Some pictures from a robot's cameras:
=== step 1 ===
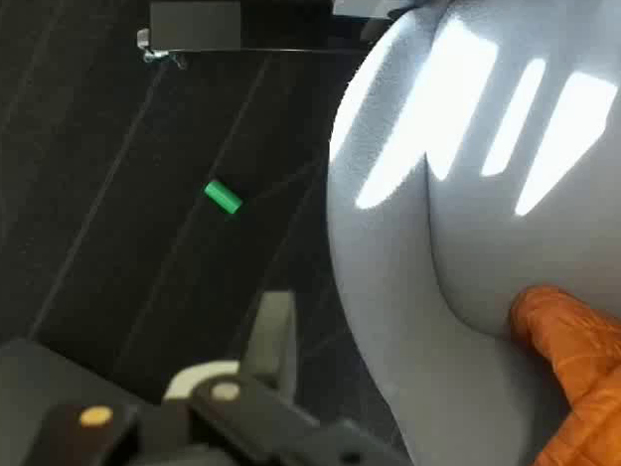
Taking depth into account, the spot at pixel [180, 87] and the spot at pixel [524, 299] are 26.2 in apart.
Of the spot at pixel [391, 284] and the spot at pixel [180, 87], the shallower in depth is the spot at pixel [391, 284].
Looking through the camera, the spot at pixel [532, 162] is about 33.5 in away.
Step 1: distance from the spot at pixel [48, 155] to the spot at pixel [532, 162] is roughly 30.7 in
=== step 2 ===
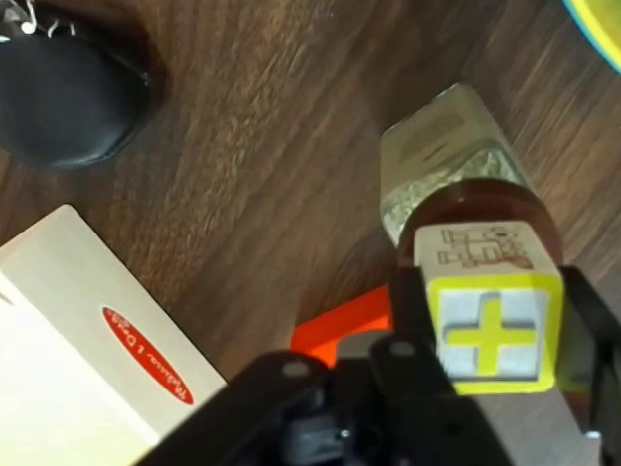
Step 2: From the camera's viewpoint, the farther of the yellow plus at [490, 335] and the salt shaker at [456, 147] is the salt shaker.
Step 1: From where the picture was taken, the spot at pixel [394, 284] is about 32.9 in away.
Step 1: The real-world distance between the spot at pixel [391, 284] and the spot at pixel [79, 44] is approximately 27.4 in.
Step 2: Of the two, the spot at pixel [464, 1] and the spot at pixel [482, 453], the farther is the spot at pixel [464, 1].
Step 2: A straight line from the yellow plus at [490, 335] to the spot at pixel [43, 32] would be 6.6 in long.
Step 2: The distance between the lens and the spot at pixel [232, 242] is 12.4 in.
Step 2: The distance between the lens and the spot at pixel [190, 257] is 12.6 in.
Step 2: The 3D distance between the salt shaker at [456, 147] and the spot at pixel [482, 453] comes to 5.5 in.
